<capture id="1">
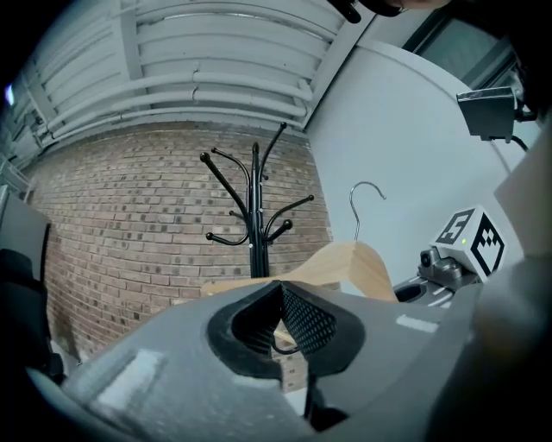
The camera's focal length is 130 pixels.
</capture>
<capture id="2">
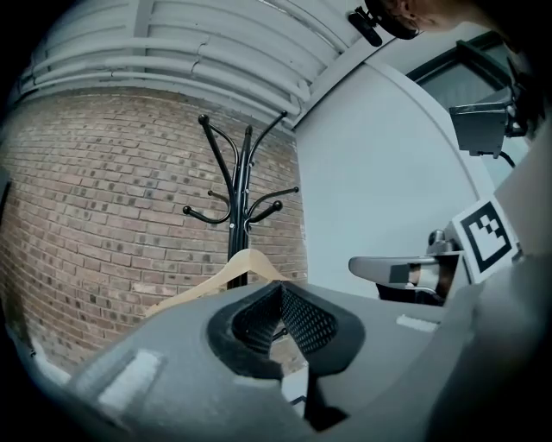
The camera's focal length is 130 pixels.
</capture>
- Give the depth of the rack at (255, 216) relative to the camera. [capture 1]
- Around 350 mm
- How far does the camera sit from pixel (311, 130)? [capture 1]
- Around 1203 mm
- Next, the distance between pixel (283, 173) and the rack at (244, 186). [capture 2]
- Around 774 mm
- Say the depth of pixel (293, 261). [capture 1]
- Around 769 mm
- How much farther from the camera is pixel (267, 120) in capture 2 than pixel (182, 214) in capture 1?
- 458 mm
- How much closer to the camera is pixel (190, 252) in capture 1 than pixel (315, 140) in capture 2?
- 426 mm
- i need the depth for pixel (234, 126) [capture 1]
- Around 1032 mm
